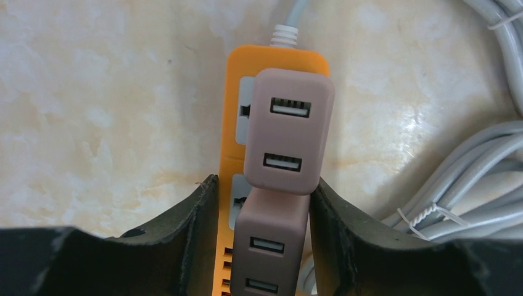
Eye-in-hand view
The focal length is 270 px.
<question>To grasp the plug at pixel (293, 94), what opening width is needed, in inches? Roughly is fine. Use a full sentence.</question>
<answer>The physical width of the plug at pixel (293, 94) comes out to 1in.</answer>
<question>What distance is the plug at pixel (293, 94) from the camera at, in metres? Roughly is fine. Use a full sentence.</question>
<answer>The z-distance from the camera to the plug at pixel (293, 94) is 0.09m.</answer>
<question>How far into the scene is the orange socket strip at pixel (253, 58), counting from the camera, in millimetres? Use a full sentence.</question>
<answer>The camera sees the orange socket strip at pixel (253, 58) at a depth of 118mm.</answer>
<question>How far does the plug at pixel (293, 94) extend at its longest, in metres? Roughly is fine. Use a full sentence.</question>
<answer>In real life, the plug at pixel (293, 94) is about 0.04m long.</answer>
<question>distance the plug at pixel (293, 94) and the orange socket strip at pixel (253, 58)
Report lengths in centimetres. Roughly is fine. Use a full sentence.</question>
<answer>The estimated distance from the orange socket strip at pixel (253, 58) to the plug at pixel (293, 94) is 4cm.</answer>
